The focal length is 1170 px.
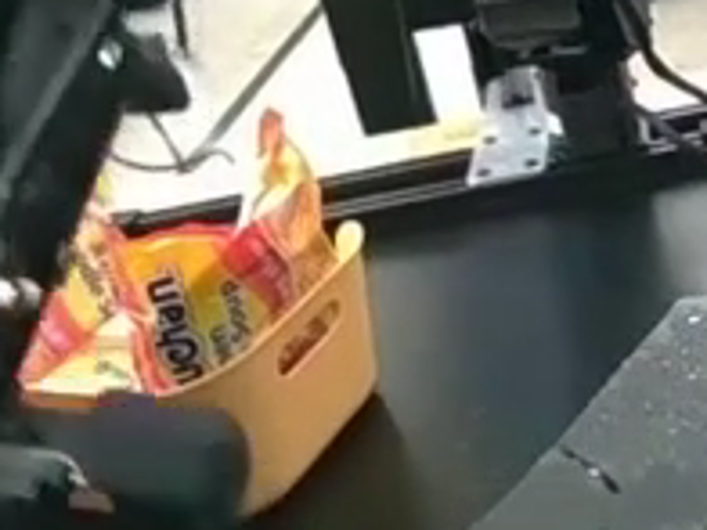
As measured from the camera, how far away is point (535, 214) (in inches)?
27.46

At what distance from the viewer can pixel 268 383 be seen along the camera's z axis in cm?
49.9

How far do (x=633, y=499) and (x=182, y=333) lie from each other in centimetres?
41.5

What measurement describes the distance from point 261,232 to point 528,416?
0.143 metres

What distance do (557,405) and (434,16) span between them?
0.650m

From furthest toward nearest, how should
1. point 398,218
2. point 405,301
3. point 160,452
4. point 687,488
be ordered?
point 398,218 > point 405,301 > point 160,452 > point 687,488

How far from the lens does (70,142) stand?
0.360 metres

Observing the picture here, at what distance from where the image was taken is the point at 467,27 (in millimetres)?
1092

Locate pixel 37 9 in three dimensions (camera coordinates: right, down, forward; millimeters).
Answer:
(-90, -75, 364)

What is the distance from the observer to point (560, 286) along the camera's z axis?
2.017 ft

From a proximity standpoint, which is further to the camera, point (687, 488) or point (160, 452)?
point (160, 452)

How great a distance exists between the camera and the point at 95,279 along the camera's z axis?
1.811 feet

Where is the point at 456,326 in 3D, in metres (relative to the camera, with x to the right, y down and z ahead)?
(0.054, 0.031, 0.611)

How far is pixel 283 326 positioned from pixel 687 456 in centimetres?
43.0

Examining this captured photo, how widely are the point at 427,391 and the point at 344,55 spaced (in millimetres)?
641

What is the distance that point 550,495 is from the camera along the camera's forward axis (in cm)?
6.9

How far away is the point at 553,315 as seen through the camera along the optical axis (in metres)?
0.592

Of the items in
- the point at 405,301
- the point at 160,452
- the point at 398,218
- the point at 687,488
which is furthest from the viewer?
the point at 398,218

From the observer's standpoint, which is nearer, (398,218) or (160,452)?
(160,452)

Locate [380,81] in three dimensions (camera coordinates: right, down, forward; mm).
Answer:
(28, -180, 1156)

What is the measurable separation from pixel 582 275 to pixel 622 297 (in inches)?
1.39

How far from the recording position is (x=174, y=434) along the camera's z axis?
0.318 metres

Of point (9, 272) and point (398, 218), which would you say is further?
point (398, 218)
